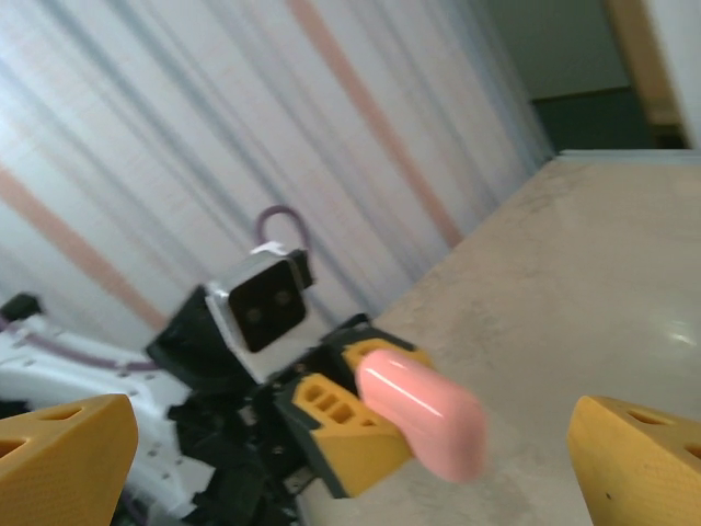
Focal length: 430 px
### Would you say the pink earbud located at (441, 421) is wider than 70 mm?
No.

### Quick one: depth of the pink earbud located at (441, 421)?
Approximately 16 cm.

